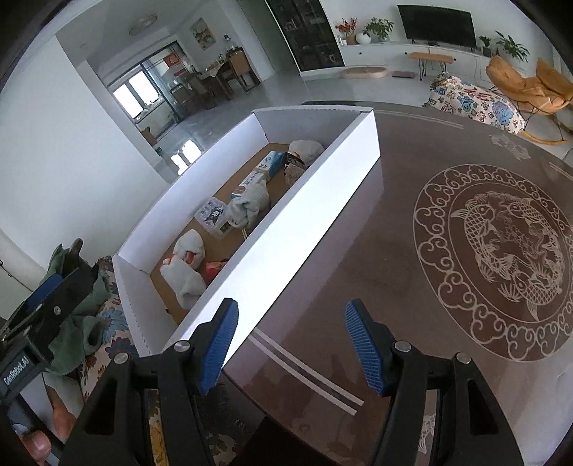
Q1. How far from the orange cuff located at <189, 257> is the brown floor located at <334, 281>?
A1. Close to 23.7cm.

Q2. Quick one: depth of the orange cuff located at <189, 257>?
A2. Depth: 34.4cm.

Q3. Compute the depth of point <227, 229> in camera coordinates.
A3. 38.9cm.

